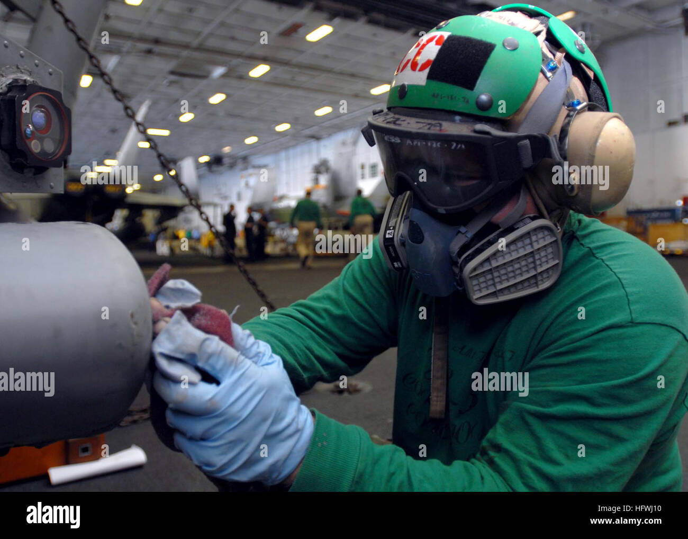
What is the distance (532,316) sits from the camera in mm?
976

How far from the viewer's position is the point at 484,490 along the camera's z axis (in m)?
0.78

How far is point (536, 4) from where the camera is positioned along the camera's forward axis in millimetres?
11195

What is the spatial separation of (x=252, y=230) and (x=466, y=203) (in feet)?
50.9

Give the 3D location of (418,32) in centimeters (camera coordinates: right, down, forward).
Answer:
(142, -453, 970)

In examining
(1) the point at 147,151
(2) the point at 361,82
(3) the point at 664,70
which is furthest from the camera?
(1) the point at 147,151

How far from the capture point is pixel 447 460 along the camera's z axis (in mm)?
1122

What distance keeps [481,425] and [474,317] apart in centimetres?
23

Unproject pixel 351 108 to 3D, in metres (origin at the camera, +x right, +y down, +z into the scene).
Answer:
(0.31, -6.47, 20.47)

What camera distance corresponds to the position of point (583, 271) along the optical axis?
951 mm

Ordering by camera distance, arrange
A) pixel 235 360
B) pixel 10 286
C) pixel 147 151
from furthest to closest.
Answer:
pixel 147 151, pixel 235 360, pixel 10 286

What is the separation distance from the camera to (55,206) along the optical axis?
1230 centimetres

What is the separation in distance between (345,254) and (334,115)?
7.91m

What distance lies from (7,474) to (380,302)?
2027mm

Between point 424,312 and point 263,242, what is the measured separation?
54.7 feet

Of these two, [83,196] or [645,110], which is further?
[645,110]

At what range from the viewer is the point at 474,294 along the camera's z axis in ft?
3.18

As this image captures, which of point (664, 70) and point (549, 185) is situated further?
point (664, 70)

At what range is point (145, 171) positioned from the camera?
109 feet

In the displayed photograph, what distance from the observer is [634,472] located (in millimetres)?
954

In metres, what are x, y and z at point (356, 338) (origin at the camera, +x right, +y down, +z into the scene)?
(0.03, 0.17, 1.30)

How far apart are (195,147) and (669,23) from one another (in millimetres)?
22575

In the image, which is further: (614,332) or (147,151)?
(147,151)
